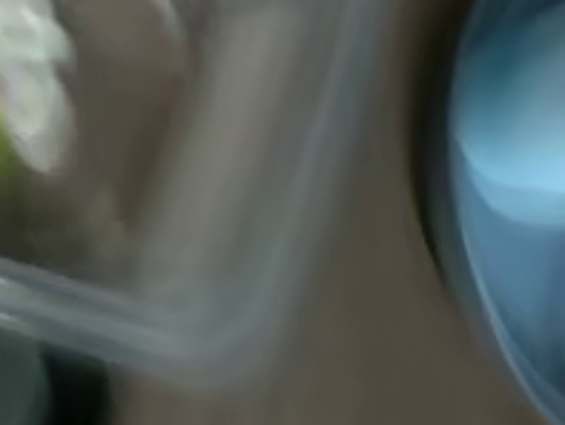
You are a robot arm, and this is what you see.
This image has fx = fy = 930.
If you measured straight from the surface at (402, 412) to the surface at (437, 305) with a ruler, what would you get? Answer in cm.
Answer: My estimate is 4.0 centimetres.
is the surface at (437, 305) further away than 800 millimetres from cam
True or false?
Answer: False.
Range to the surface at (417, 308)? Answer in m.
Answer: It's about 0.348 metres away.
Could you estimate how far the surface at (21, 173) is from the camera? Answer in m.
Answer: Its depth is about 0.285 metres.
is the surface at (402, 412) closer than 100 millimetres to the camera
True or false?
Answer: False.
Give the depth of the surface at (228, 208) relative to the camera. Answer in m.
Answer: Somewhere near 0.238 metres.
